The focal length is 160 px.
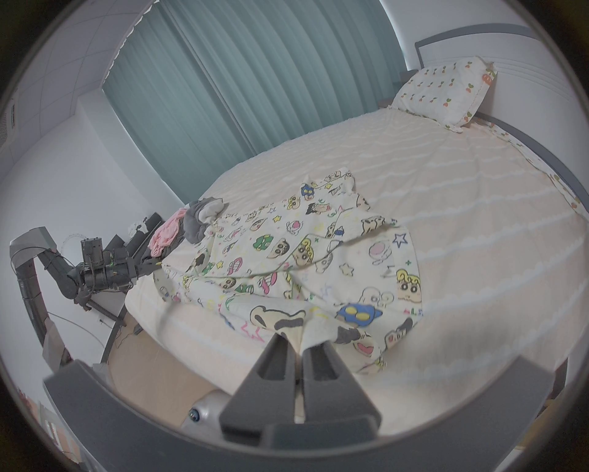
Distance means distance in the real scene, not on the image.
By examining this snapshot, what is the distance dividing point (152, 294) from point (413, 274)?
2.564ft

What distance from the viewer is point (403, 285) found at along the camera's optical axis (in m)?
0.176

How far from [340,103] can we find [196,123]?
61.21 inches

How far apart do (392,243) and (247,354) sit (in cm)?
27.3

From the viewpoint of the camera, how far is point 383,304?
17.2 cm

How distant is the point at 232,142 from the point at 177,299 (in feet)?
5.698

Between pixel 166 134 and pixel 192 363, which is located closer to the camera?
pixel 192 363

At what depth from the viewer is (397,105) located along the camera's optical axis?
2.329 ft

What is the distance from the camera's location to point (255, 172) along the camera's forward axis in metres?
0.903

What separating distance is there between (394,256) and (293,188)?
36.5cm

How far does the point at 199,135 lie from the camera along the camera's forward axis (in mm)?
1518

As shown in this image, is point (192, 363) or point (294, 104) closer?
point (192, 363)

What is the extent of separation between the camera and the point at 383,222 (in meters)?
0.235

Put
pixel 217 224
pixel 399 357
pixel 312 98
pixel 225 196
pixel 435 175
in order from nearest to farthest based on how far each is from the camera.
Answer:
pixel 399 357 < pixel 435 175 < pixel 217 224 < pixel 225 196 < pixel 312 98

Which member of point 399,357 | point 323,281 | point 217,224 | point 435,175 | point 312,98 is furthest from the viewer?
point 312,98

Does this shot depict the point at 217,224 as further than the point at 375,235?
Yes

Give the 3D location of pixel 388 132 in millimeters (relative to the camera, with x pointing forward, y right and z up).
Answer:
(507, 380, 415)

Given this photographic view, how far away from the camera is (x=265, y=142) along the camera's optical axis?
4.944ft

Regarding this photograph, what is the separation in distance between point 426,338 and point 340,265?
0.153 metres

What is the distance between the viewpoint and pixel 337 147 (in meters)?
0.591

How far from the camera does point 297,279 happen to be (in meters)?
0.252

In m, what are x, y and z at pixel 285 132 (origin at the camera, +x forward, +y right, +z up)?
(1.413, -0.080, 1.028)

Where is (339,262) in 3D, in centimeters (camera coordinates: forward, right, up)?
(24.3, 7.2, -4.1)
